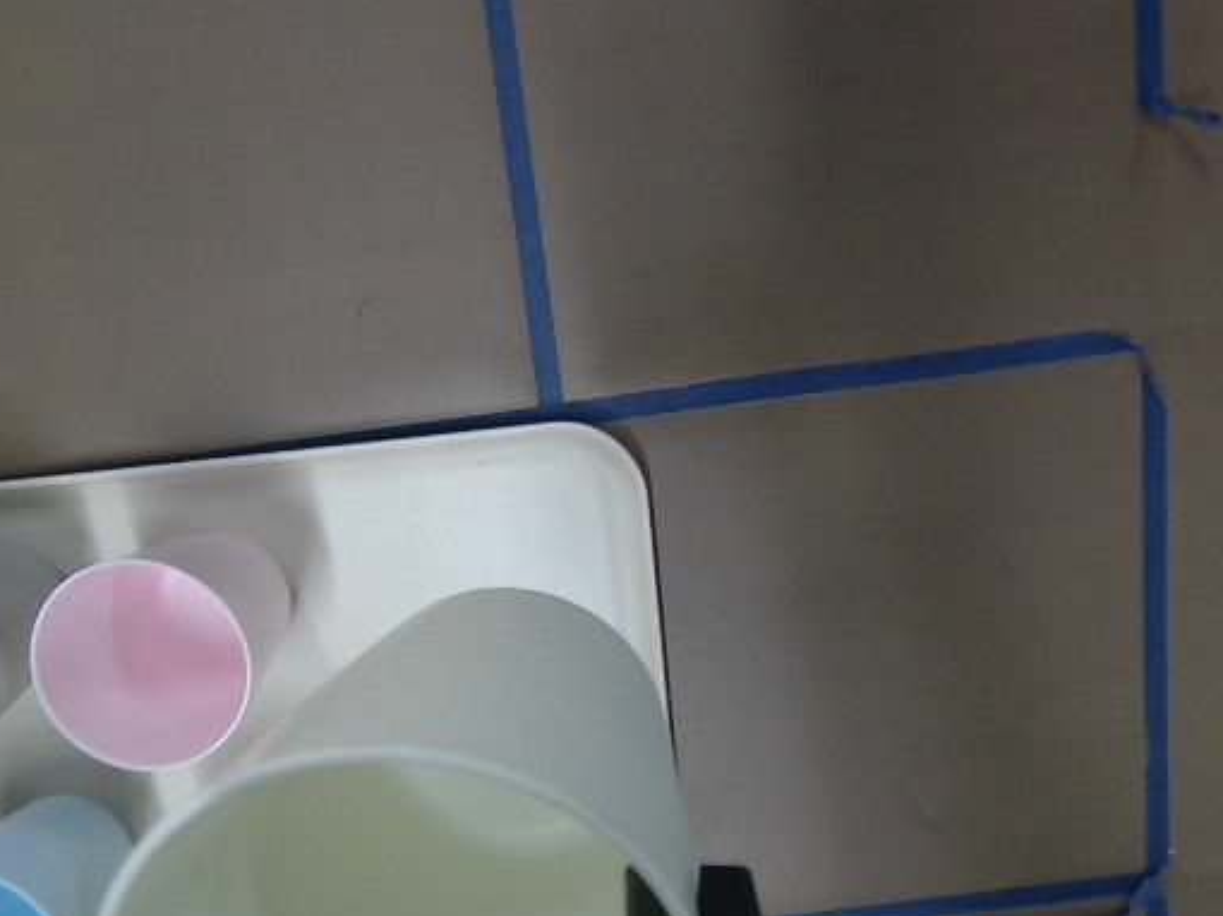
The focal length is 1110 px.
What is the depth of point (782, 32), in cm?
41.5
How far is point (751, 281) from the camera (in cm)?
43.6
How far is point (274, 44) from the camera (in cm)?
41.7
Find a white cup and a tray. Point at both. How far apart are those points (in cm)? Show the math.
White cup: pixel (411, 862), depth: about 20.3 cm
Tray: pixel (380, 528), depth: about 45.7 cm
Gap across the image: about 8.6 cm
Depth gap = 45.7 - 20.3 = 25.4 cm
Distance = sqrt(gap across the image^2 + depth gap^2) = sqrt(8.6^2 + 25.4^2) = 26.8 cm
